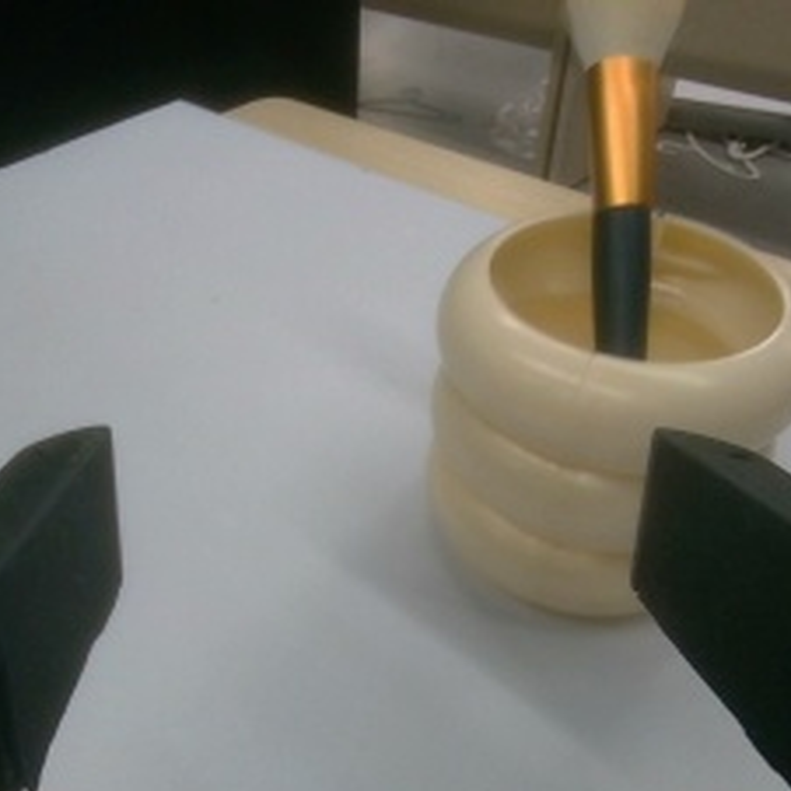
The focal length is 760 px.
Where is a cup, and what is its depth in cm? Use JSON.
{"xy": [551, 411], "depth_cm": 19.7}
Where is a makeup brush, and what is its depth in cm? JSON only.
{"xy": [614, 61], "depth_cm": 23.1}
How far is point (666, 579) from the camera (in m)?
0.094
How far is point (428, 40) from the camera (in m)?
2.716
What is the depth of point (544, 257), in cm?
25.3
